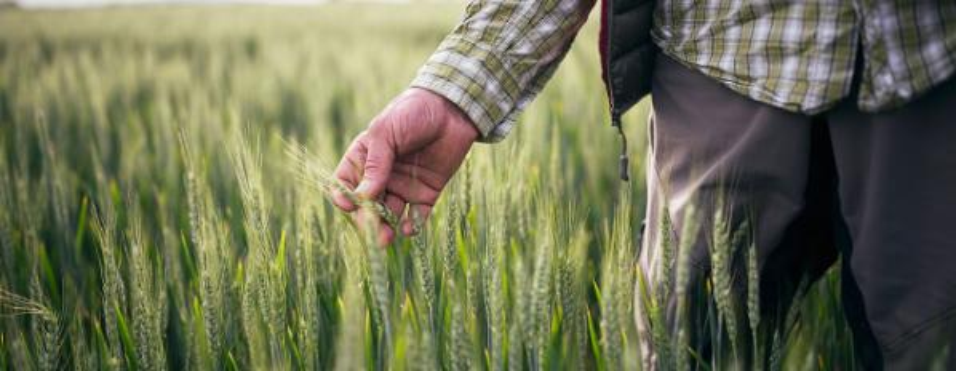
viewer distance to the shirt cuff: 109 cm.
